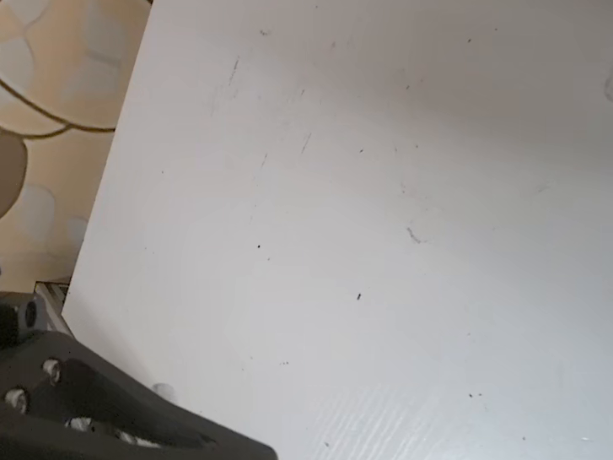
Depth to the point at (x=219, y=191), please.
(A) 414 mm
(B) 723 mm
A

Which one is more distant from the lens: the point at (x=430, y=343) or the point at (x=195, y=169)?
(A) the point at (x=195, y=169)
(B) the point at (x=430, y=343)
A

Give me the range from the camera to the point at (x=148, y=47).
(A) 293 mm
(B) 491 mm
B

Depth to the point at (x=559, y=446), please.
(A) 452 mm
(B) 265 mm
B

